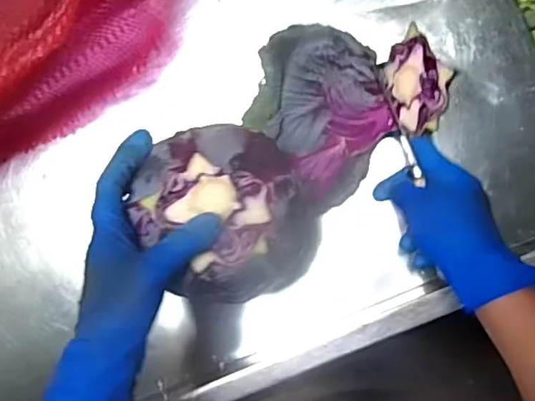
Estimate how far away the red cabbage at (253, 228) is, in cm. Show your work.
Edge pixels: (127, 213), (319, 213)
Real size ≈ 15.0 cm
Size in the image = 319 − 127 = 192 px
Focal length ≈ 560 px
Depth = focal length × real size ÷ size in the image = 560 × 15.0 ÷ 192 = 43.8 cm
